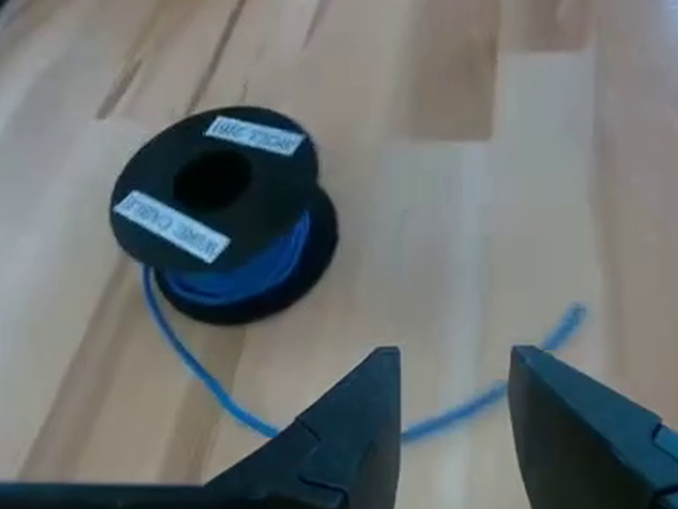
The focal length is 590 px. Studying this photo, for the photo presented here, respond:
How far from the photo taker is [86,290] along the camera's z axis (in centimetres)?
22.6

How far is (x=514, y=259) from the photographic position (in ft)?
0.643

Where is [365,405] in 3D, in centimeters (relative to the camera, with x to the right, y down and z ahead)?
(0.4, 2.0, 7.8)

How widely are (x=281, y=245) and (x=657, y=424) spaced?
0.438 ft

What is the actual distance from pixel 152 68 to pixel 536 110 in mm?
185

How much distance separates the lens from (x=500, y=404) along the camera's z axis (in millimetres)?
170

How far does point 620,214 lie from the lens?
0.198 meters

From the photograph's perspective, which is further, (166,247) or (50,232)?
(50,232)

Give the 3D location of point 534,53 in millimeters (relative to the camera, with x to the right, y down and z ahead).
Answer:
(85, -87, 252)

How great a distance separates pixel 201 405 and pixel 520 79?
179mm

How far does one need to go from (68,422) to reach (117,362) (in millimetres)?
24

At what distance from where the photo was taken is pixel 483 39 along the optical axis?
264 millimetres

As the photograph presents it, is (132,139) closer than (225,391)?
No

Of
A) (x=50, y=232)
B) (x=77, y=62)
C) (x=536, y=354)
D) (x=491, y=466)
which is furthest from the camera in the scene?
(x=77, y=62)

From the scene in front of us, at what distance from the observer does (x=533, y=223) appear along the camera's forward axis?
0.665 ft

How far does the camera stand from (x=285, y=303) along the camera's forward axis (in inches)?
7.98

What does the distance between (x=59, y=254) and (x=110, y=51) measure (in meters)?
0.127

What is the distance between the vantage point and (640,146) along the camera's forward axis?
21.2 cm

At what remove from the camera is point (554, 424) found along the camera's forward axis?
0.246 feet

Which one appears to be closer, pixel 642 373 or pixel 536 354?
pixel 536 354

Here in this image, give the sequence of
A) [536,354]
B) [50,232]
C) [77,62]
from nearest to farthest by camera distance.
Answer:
[536,354] → [50,232] → [77,62]

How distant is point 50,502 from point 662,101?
0.808 feet

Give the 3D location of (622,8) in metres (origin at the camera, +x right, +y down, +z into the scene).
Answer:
(0.127, -0.110, 0.258)
